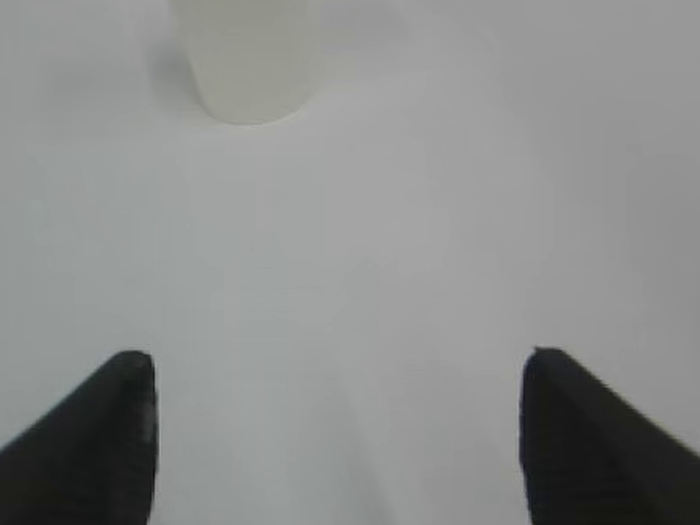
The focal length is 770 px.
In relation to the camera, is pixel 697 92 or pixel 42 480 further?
pixel 697 92

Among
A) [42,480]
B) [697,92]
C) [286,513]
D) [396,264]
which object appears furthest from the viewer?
[697,92]

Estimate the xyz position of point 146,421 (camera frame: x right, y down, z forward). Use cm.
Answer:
(-3.0, 2.3, 11.5)

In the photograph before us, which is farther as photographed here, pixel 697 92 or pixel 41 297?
pixel 697 92

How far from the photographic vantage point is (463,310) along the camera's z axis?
0.885 feet

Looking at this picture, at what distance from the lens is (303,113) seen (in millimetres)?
357

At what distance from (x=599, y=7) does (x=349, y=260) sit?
8.41 inches

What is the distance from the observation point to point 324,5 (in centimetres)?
42.4

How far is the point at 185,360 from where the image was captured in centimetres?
26.4

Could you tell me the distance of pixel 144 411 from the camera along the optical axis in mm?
113

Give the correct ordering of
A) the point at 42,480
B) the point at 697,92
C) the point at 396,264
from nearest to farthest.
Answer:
1. the point at 42,480
2. the point at 396,264
3. the point at 697,92

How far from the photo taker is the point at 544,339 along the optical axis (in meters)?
0.259

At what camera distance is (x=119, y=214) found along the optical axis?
317 millimetres

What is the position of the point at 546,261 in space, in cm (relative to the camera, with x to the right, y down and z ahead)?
(7.1, -0.1, 28.2)

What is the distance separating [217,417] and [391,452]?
5.6 cm

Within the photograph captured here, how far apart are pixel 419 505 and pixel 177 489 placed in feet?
0.234

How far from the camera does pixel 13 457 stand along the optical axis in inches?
3.44

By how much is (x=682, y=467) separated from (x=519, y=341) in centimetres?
17.4

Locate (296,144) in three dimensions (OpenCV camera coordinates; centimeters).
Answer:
(-2.4, -5.3, 34.1)

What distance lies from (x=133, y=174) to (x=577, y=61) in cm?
21.4

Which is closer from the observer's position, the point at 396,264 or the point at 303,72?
the point at 396,264

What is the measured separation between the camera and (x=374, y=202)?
1.018 ft

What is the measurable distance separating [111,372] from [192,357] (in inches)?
6.25
